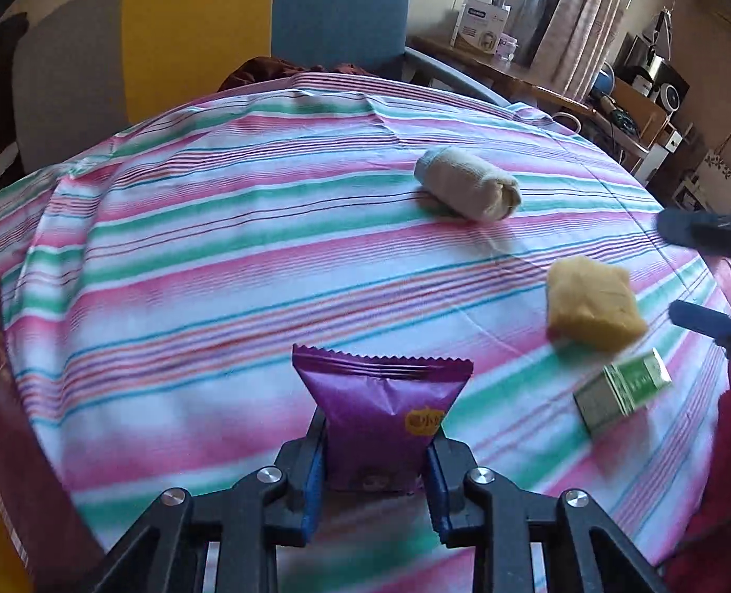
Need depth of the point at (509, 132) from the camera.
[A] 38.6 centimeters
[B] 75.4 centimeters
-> A
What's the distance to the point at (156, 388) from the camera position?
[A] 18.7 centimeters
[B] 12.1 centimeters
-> B
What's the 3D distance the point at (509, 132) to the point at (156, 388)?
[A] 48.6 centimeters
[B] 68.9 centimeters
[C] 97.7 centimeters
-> A
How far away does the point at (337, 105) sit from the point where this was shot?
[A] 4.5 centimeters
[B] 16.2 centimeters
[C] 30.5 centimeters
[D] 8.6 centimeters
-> C
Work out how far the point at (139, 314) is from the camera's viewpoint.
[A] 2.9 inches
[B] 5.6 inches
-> B
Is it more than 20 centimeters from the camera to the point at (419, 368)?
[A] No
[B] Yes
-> A
